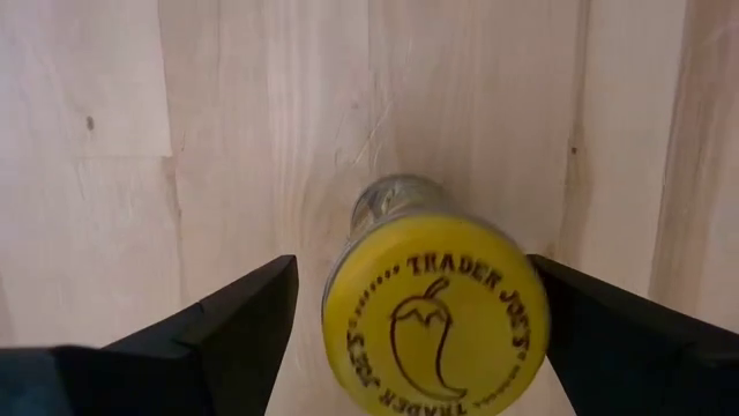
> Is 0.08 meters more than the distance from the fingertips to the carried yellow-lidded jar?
Yes.
